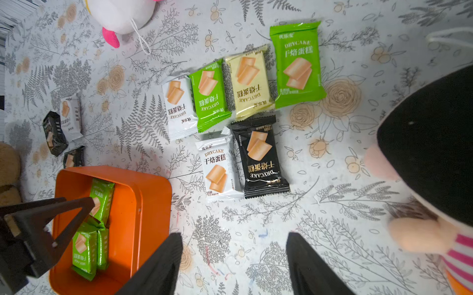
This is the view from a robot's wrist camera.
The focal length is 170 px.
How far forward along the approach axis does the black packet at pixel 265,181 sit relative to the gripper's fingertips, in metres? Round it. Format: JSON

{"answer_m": 0.09}

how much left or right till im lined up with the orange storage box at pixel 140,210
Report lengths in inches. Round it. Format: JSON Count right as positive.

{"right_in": -5}

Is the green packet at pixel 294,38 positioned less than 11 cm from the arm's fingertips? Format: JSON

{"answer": false}

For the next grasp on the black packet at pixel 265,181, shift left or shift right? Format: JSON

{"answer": "right"}

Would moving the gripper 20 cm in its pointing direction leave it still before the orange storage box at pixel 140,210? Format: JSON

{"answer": false}

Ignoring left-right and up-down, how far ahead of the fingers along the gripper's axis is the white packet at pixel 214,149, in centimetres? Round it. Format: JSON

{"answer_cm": 13}

